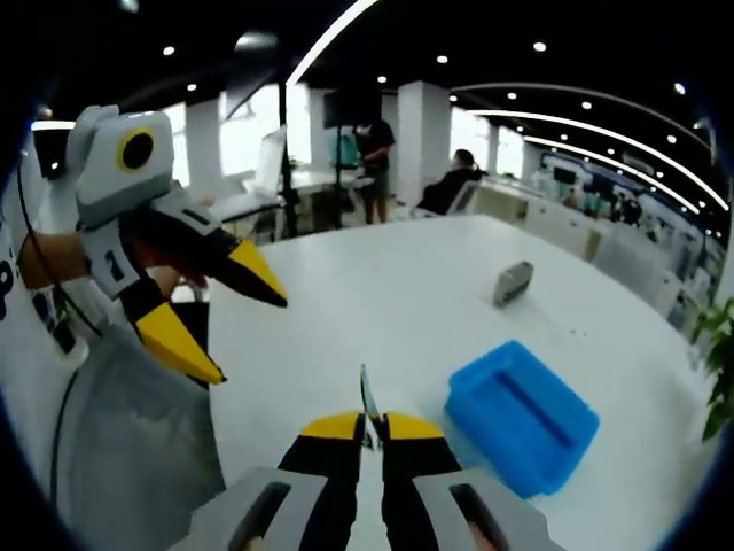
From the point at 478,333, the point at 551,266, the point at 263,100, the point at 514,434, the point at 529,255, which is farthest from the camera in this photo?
the point at 263,100

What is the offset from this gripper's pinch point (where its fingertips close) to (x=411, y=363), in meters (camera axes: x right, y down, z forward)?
(0.051, 0.033, 0.192)

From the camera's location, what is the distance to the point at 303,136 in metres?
3.270

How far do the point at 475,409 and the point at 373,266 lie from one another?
400 mm

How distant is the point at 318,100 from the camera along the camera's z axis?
3.004 metres

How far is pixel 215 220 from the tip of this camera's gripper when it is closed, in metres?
0.160

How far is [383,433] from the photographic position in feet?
0.284

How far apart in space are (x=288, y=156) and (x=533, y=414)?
97.5 centimetres

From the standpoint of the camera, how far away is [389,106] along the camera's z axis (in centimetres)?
352.5

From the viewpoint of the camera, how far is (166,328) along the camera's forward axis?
8.2 centimetres

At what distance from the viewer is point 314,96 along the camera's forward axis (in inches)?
115.96

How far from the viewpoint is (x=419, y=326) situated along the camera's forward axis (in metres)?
0.382

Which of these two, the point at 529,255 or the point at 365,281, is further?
the point at 529,255

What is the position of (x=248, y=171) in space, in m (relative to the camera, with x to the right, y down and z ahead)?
(-1.935, -1.928, 3.164)

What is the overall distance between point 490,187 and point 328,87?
304.6 centimetres

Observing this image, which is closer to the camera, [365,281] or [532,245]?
[365,281]

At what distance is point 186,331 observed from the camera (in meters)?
0.091

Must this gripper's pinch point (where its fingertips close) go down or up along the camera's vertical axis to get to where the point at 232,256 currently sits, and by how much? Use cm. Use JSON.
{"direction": "up", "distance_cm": 8.5}

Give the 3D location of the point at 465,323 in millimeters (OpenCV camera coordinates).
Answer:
(160, 51, 388)

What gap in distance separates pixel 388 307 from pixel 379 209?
7.768 feet

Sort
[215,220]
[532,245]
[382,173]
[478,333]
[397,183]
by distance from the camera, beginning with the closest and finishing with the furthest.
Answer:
[215,220]
[478,333]
[532,245]
[382,173]
[397,183]

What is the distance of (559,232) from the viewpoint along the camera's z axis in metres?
1.829

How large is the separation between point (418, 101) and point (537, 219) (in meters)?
2.498

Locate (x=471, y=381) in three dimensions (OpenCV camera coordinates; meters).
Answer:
(0.125, 0.109, 0.268)

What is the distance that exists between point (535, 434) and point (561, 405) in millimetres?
48

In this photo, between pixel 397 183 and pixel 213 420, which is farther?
pixel 397 183

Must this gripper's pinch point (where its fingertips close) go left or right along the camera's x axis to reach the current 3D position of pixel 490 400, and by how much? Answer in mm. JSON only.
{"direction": "right", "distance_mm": 146}
